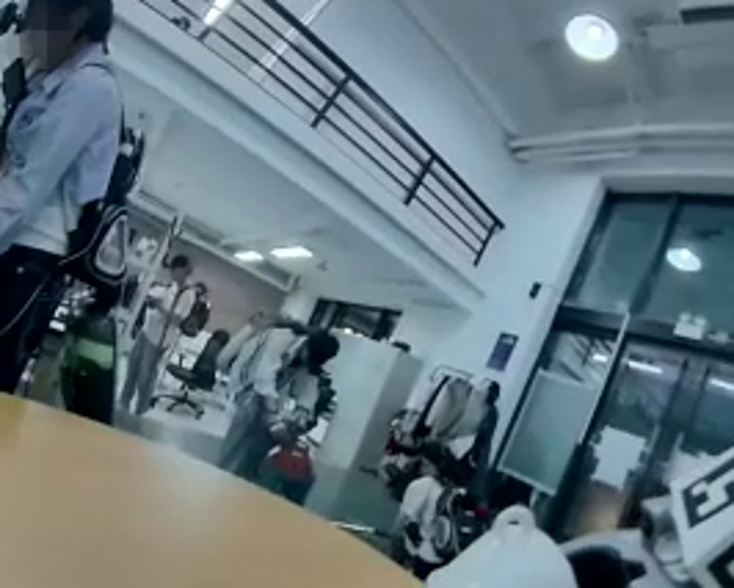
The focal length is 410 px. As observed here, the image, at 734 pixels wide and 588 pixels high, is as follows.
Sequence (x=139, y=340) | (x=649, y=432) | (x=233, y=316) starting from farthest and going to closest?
(x=233, y=316) → (x=139, y=340) → (x=649, y=432)

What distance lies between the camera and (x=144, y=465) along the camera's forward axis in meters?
0.602

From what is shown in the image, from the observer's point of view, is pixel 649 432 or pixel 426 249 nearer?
pixel 649 432

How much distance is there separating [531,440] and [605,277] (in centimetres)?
177.2

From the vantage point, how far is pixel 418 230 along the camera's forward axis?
4.154 metres

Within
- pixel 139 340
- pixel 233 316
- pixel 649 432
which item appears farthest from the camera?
pixel 233 316

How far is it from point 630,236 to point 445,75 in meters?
2.499

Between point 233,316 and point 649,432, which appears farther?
point 233,316

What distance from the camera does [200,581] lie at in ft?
1.170

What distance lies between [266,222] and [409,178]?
1.645 m

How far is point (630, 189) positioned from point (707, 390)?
228.8 centimetres

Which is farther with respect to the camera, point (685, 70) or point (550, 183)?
point (550, 183)

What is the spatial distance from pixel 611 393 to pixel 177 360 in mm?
4589

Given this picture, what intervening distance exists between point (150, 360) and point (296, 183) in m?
1.995

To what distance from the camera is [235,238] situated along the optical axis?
17.376 ft

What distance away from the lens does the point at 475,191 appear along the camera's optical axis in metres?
4.554

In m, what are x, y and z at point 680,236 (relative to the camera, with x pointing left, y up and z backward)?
(-2.853, 0.742, -3.328)

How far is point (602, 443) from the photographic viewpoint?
294.6 cm

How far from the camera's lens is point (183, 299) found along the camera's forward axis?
3.983 metres

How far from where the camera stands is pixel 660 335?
9.859 feet

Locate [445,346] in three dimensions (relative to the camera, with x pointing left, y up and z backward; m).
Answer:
(-0.803, -0.529, -4.331)

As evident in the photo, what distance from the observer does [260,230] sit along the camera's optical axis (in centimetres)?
511.9

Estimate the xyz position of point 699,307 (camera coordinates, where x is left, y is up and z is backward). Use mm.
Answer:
(-2779, 58, -2880)
